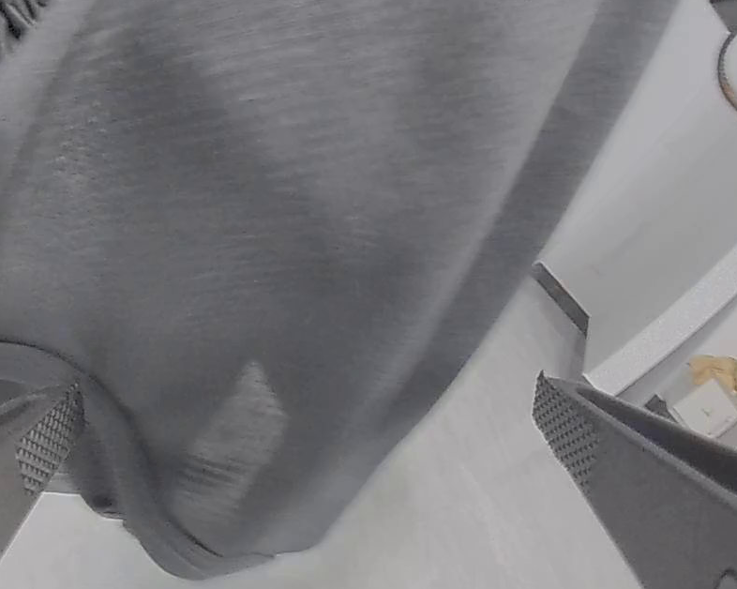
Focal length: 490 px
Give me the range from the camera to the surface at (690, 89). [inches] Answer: 76.9 inches
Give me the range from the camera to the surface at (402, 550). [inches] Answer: 30.8 inches
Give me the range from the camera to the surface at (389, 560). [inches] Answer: 29.6 inches
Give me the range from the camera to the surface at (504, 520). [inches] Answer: 40.3 inches
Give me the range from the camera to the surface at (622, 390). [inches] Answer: 67.7 inches
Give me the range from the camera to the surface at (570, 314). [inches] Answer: 98.0 inches
